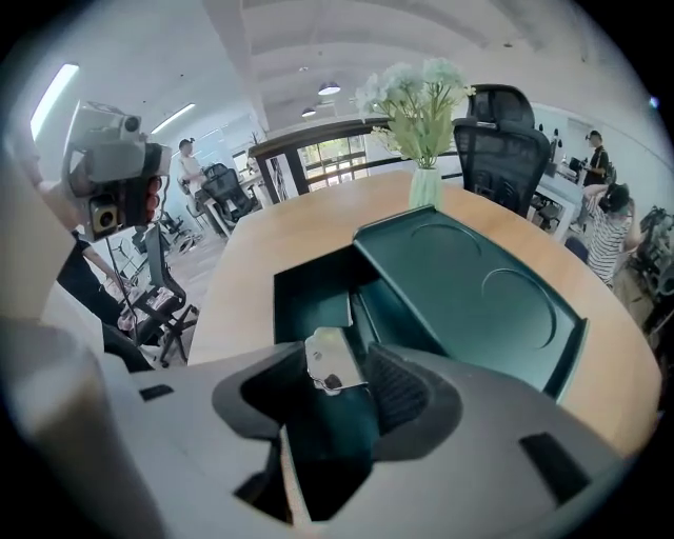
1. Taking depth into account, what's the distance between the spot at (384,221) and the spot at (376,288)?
89 mm
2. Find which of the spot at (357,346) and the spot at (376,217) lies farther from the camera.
the spot at (376,217)
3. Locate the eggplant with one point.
no eggplant visible
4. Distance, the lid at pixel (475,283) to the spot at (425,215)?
122 mm
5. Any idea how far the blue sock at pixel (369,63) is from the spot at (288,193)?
not found
